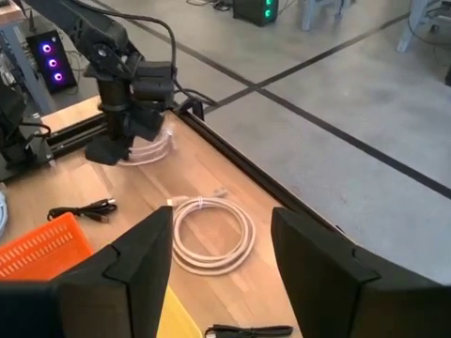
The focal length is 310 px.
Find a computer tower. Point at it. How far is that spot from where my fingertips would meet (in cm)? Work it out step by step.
Where the fingertips would meet: pixel (226, 219), depth: about 10.9 cm
Computer tower: pixel (48, 58), depth: about 239.4 cm
Forward = object depth - fingertip depth = 239.4 - 10.9 = 228.5 cm
Right of the fingertips: about -118.0 cm
Down from the fingertips: about -87.7 cm
Straight-line distance = sqrt(forward^2 + right^2 + down^2) = sqrt(228.5^2 + (-118.0)^2 + (-87.7)^2) = 271.7 cm
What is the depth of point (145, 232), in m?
0.08
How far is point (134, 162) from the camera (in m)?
0.66
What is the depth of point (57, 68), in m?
2.47
